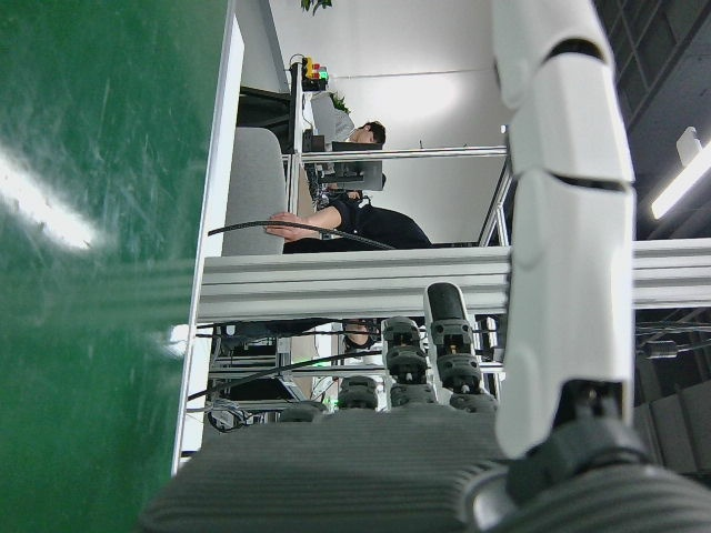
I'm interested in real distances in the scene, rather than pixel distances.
Euclidean the spot at pixel (x=354, y=279)–the spot at pixel (x=103, y=181) - 296 mm
camera depth of the spot at pixel (x=11, y=401) - 152 mm
nearer of the spot at pixel (x=103, y=181) and the spot at pixel (x=506, y=414) - The spot at pixel (x=506, y=414)
the spot at pixel (x=416, y=364) depth from viewpoint - 215 mm
closer to camera (the spot at pixel (x=626, y=330) vs the spot at pixel (x=354, y=279)) - The spot at pixel (x=626, y=330)
the spot at pixel (x=501, y=485) camera depth - 74 mm
